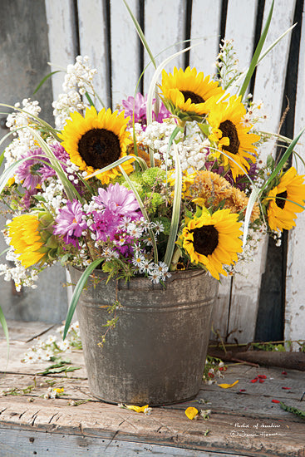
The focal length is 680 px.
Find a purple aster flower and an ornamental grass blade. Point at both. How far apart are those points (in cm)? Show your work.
Purple aster flower: pixel (141, 110), depth ~ 140.6 cm
Ornamental grass blade: pixel (174, 208), depth ~ 118.5 cm
Difference in the image plane ~ 21.7 cm
Depth difference = 140.6 - 118.5 = 22.1 cm
Total distance = sqrt(difference in the image plane**2 + depth difference**2) = sqrt(21.7**2 + 22.1**2) = 31.0 cm
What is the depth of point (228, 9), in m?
1.60
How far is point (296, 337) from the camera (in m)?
1.65
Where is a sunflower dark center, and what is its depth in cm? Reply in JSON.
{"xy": [99, 148], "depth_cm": 123.1}
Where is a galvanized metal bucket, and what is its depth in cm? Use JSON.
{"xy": [147, 336], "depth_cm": 126.3}
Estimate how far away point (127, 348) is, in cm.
127.0
